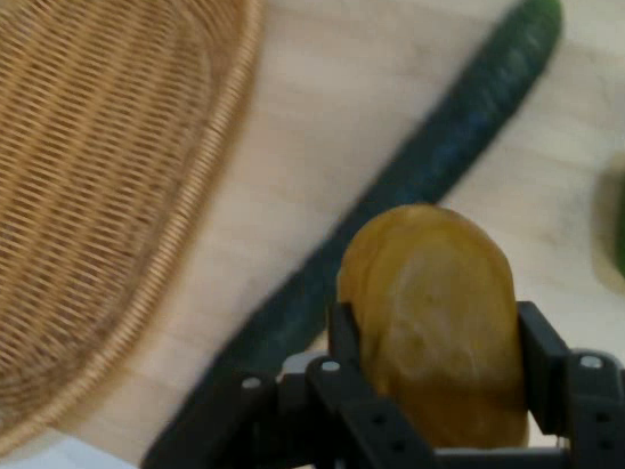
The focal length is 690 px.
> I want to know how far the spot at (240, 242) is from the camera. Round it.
0.41 meters.
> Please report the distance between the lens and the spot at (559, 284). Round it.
0.37 meters.
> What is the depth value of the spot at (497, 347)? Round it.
0.16 meters.
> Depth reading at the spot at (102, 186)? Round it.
0.41 meters.
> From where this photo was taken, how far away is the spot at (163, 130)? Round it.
0.42 meters.
